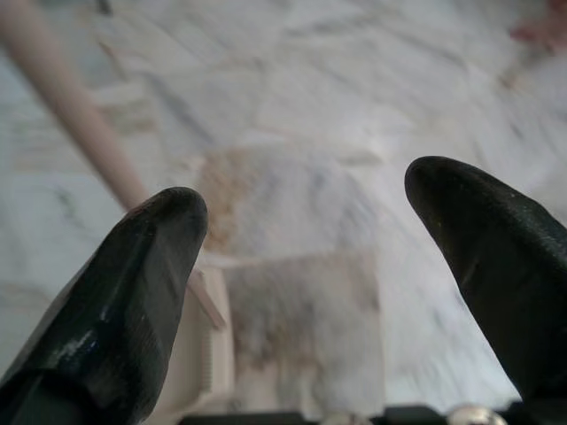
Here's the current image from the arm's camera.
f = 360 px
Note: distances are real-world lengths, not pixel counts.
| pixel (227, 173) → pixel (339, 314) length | 41 centimetres |
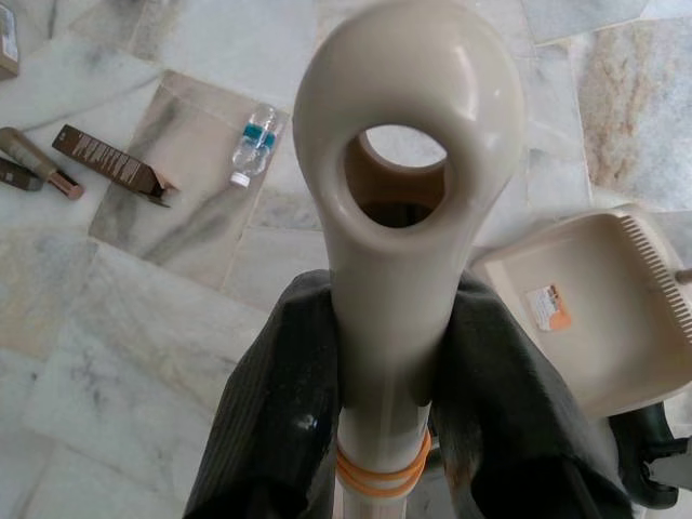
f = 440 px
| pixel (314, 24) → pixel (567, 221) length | 51 centimetres |
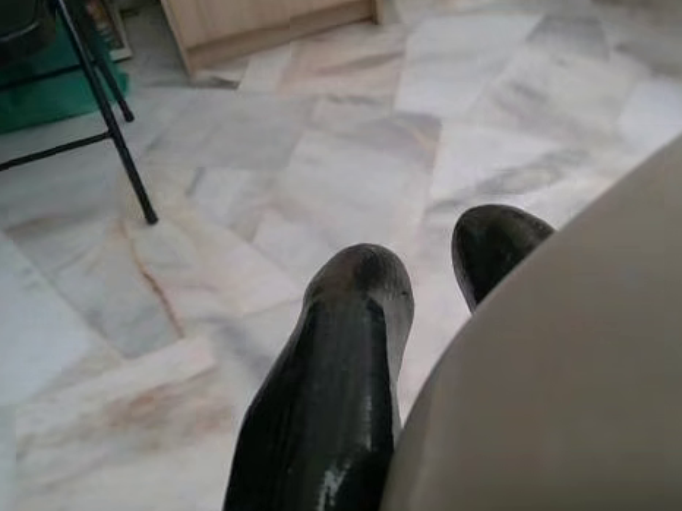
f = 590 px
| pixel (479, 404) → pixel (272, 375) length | 4 centimetres |
